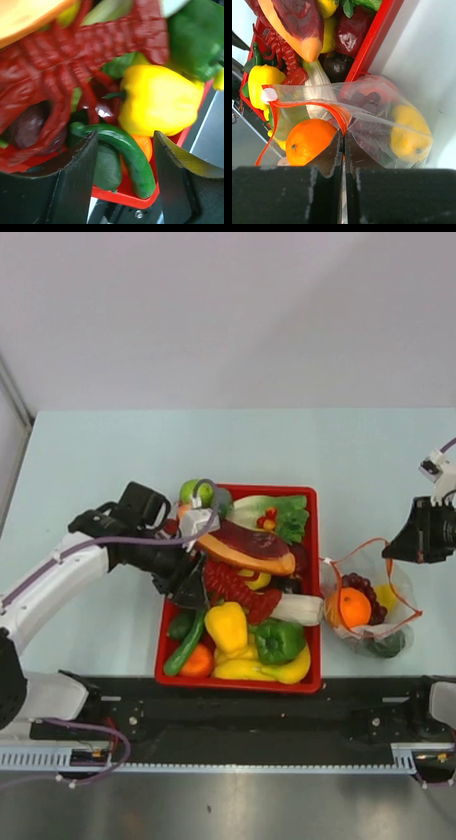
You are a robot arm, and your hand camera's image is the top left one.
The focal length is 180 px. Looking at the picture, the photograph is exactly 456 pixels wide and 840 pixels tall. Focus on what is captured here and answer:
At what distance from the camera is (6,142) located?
177 millimetres

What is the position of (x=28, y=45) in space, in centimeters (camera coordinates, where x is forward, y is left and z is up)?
(14.1, 6.2, 4.9)

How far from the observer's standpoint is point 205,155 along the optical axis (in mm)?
411

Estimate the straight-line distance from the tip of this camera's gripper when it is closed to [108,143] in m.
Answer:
0.055

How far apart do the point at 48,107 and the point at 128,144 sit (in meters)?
0.087

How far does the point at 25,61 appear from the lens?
14.4cm

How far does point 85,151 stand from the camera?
0.343ft

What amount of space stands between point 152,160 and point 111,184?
0.307ft

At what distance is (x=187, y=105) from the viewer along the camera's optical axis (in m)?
0.183

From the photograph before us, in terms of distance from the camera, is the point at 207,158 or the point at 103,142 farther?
the point at 207,158

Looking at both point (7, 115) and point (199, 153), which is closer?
point (7, 115)

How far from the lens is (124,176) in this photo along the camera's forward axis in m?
0.242

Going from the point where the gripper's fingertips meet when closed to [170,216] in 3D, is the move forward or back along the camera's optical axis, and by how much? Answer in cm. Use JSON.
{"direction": "back", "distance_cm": 5.8}

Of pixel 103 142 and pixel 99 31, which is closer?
pixel 99 31

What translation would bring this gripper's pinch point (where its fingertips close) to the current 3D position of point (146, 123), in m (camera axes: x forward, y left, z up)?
(0.019, -0.021, 0.008)

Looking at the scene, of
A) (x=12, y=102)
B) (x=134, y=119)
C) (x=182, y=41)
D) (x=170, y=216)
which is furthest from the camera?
(x=182, y=41)

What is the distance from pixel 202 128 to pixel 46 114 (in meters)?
0.341

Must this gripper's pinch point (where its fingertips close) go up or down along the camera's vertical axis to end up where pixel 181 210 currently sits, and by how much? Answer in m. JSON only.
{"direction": "down", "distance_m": 0.021}

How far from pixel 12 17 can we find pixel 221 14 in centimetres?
19.0

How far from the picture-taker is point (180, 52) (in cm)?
19.8

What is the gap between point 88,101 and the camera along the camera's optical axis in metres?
0.180

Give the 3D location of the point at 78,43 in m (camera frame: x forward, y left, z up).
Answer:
(0.158, 0.028, 0.058)

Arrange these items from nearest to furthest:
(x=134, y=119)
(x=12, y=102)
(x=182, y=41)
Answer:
1. (x=12, y=102)
2. (x=134, y=119)
3. (x=182, y=41)

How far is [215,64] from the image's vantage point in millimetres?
202

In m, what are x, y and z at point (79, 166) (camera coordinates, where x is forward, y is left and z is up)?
(0.092, 0.016, -0.027)

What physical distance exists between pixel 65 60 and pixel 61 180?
11.3 cm

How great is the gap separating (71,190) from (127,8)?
183mm
